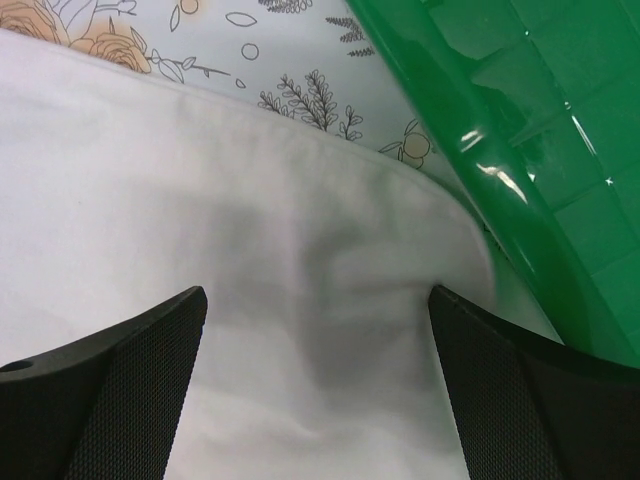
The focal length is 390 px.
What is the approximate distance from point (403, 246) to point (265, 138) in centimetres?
6.7

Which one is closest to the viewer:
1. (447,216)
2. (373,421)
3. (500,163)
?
(500,163)

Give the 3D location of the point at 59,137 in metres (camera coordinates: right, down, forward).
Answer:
(-0.109, -0.044, 0.162)

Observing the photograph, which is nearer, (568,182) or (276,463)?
(568,182)

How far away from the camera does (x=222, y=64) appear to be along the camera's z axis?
0.476 feet

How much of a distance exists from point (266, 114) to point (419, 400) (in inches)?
5.18

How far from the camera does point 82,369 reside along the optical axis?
2.90 inches

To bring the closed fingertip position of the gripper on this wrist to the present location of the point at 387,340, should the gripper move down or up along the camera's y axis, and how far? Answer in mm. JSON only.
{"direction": "down", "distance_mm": 20}

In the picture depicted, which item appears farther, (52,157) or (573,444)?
(52,157)

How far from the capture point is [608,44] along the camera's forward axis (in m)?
0.123

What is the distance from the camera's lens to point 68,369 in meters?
0.071

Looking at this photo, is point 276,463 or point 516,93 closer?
point 516,93

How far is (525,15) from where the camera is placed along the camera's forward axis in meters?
0.123

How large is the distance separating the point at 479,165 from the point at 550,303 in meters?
0.053

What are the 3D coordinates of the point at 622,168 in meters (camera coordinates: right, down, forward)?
(0.102, -0.026, 0.131)

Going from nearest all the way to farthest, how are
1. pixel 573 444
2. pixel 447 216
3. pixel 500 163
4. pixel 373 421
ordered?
pixel 573 444 < pixel 500 163 < pixel 447 216 < pixel 373 421

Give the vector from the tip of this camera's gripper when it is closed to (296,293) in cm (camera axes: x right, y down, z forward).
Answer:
(-0.8, 0.1, 1.3)

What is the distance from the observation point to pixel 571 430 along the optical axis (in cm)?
6.5

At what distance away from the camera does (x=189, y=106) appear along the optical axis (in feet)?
0.494

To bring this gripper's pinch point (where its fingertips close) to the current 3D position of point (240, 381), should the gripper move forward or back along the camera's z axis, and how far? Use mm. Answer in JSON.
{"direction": "forward", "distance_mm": 27}

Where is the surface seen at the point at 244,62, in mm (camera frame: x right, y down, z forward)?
(-28, -67, 144)

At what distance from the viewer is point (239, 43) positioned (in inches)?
5.60

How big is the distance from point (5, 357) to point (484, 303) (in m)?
0.227

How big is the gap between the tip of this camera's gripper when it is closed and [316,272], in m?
0.012

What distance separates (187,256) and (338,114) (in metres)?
0.085

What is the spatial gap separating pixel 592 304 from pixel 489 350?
6.1cm

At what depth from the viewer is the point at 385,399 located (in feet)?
0.549
